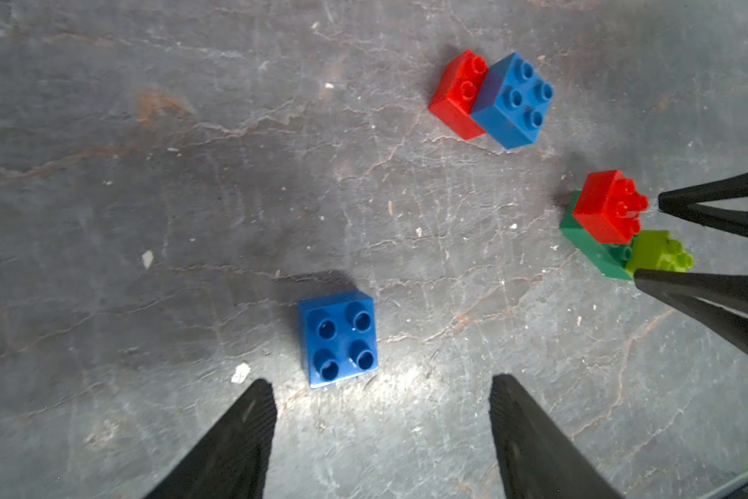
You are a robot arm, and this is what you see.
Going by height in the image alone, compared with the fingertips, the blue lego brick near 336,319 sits higher.
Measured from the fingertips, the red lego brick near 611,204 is 181 millimeters away.
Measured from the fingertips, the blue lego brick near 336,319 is 50 millimeters away.
